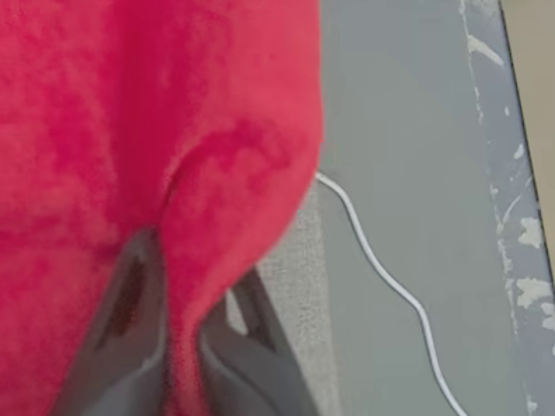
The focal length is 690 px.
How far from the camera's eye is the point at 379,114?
2.625 ft

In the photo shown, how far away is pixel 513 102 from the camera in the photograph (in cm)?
99.8

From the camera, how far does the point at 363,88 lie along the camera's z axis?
0.792m

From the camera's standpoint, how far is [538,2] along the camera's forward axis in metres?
0.973

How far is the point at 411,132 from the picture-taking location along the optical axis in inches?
32.82

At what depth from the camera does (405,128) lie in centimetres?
82.7

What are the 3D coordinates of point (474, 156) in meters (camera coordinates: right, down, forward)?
(0.249, -0.066, 0.909)

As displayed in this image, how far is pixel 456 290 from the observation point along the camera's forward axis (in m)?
0.837

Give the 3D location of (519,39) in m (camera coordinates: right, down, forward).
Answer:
(0.333, -0.233, 0.999)

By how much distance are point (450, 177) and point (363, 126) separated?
155mm

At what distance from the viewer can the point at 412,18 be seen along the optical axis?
2.875ft

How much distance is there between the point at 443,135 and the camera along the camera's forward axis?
0.875 meters

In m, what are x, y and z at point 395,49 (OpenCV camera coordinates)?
(0.139, -0.188, 0.844)
